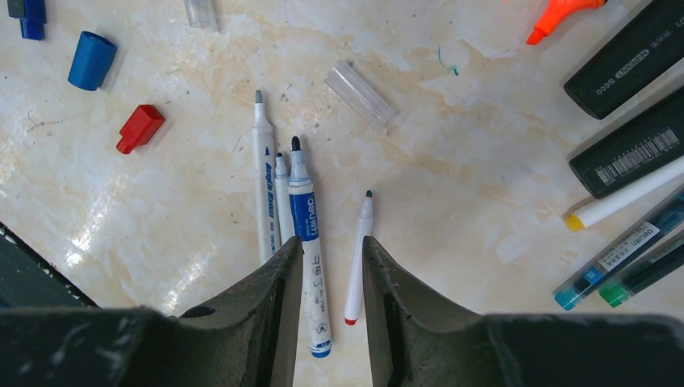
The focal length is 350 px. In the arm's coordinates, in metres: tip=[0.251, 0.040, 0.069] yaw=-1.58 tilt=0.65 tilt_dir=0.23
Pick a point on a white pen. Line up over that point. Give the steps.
White pen: at (364, 225)
Spot straight below the gripper: (352, 208)
Offset right in the image ≈ 0.007 m
Offset up in the image ≈ -0.009 m
Image right, in the arm's axes = (cos(yaw), sin(yaw)) = (cos(-1.58), sin(-1.58)) = (-0.009, -1.000)
Image up, in the arm's axes = (-sin(yaw), cos(yaw)) = (1.000, -0.009)
Move = offset right * image right + offset up * image up = 0.007 * (-0.009, -1.000) + (-0.009) * (1.000, -0.009) = (-0.009, -0.007) m
Target = tip + move = (0.251, 0.040) + (-0.009, -0.007) = (0.242, 0.033) m
Length of the move = sqrt((-0.009)^2 + (-0.007)^2) = 0.011 m
Already lined up (within 0.02 m)? 0.011 < 0.02, so yes
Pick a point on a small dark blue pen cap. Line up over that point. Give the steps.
Small dark blue pen cap: at (96, 50)
Spot straight below the gripper: (352, 208)
Offset right in the image ≈ -0.149 m
Offset up in the image ≈ 0.090 m
Image right, in the arm's axes = (cos(yaw), sin(yaw)) = (cos(-1.58), sin(-1.58)) = (-0.009, -1.000)
Image up, in the arm's axes = (-sin(yaw), cos(yaw)) = (1.000, -0.009)
Move = offset right * image right + offset up * image up = -0.149 * (-0.009, -1.000) + 0.090 * (1.000, -0.009) = (0.091, 0.148) m
Target = tip + move = (0.251, 0.040) + (0.091, 0.148) = (0.342, 0.188) m
Length of the move = sqrt(0.091^2 + 0.148^2) = 0.174 m
Already lined up (within 0.02 m)? 0.174 >= 0.02, so no
